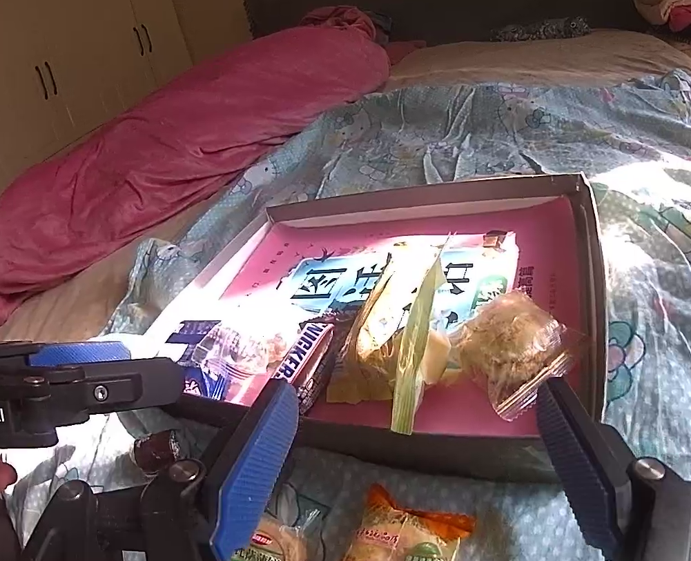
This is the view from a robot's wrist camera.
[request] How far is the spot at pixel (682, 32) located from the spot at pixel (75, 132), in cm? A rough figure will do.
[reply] about 295 centimeters
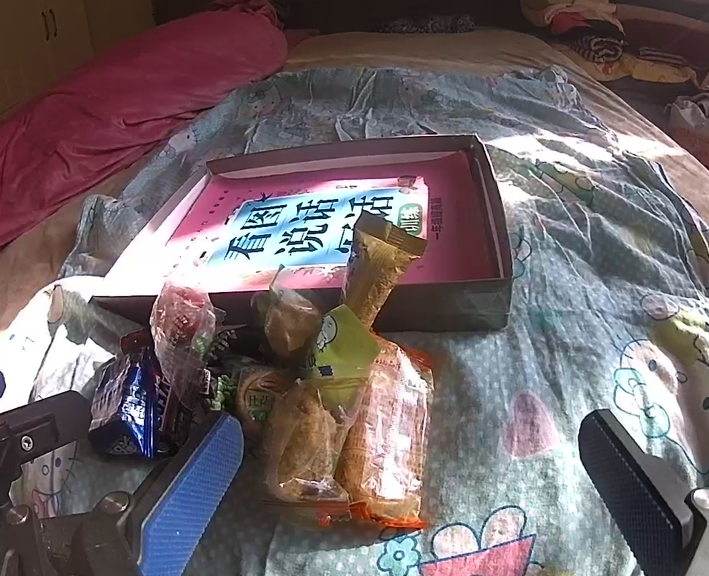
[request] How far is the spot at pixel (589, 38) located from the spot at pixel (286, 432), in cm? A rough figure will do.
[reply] about 167 centimeters
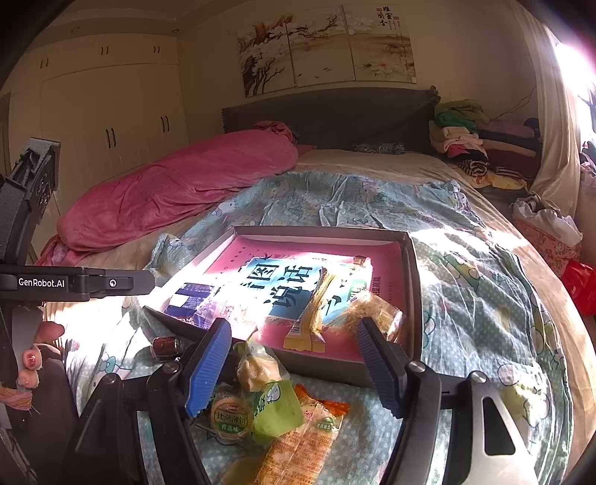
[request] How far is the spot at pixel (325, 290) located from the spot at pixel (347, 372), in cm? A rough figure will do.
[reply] about 8 centimeters
